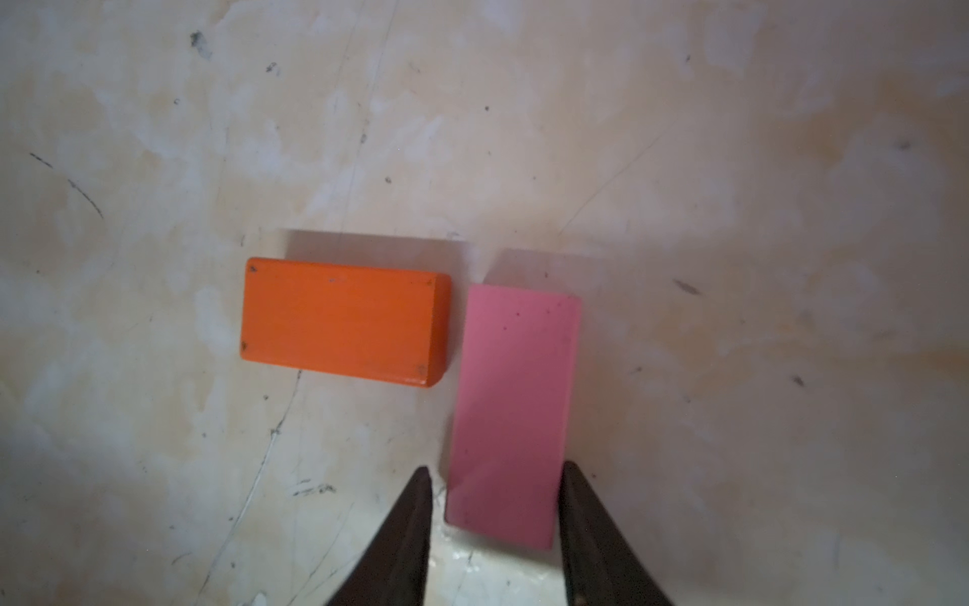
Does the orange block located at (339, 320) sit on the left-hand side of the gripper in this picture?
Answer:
Yes
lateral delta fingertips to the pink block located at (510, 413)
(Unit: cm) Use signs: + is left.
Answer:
-0.5
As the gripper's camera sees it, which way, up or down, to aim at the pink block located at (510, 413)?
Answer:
up
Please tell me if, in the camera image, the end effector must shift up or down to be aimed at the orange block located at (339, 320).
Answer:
up
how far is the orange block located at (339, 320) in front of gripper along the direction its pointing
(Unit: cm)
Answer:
1.9
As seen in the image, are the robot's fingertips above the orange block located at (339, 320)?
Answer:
No
